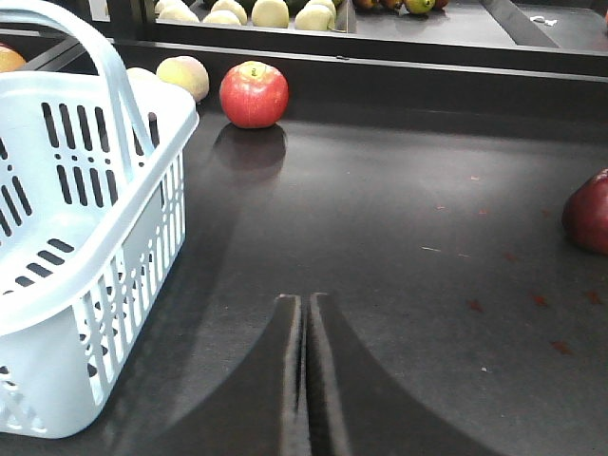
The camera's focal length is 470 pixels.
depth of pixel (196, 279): 44 cm
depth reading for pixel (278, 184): 58 cm
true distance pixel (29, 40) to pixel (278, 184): 55 cm
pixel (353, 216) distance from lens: 53 cm
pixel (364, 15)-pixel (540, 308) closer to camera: pixel (540, 308)
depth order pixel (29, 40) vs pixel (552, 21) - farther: pixel (552, 21)
